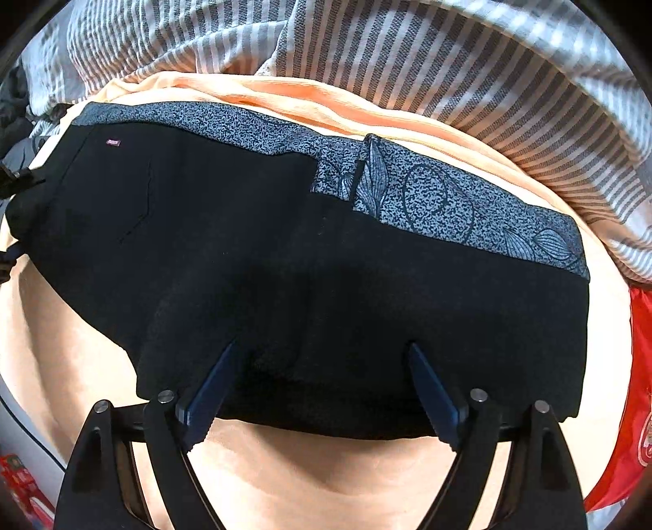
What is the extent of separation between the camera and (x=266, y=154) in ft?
0.522

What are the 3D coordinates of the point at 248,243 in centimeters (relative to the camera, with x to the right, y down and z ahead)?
(-4.0, -1.9, 13.1)

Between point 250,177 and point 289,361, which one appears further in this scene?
point 250,177

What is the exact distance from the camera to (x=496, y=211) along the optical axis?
120 millimetres

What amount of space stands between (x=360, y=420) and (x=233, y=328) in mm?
78

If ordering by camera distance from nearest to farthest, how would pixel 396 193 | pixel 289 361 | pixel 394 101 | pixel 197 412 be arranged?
pixel 197 412 < pixel 289 361 < pixel 396 193 < pixel 394 101

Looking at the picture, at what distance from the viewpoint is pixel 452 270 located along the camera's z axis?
12.1 cm

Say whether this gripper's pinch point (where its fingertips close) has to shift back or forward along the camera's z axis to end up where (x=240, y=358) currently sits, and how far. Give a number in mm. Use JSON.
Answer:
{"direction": "back", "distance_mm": 21}

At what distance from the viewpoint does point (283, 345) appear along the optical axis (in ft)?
0.374

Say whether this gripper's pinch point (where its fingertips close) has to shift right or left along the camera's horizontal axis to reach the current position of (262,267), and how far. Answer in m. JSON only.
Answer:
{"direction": "left", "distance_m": 0.032}

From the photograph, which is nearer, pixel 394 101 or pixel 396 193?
pixel 396 193

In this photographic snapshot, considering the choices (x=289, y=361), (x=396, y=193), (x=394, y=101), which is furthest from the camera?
(x=394, y=101)

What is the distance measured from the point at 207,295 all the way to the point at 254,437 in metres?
0.087

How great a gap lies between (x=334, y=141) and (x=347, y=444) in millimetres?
193

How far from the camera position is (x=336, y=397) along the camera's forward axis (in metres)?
0.108

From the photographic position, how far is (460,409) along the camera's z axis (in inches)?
2.48

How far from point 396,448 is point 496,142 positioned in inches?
9.95

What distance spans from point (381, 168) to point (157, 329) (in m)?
0.158

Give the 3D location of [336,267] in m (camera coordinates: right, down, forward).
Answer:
(0.007, -0.005, 0.125)

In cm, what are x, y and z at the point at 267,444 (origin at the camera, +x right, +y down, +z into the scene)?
(-3.2, 9.8, 12.1)

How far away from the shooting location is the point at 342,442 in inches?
4.81

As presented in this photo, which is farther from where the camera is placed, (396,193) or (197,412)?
(396,193)

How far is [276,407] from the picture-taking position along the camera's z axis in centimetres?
11.0

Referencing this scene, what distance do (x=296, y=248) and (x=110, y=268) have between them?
0.133 m

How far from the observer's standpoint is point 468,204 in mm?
124

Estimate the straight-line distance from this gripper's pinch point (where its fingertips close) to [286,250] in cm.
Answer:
5.4

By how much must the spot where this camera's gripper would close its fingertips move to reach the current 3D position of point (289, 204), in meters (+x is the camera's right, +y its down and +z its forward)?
(-0.020, -0.079, 0.012)
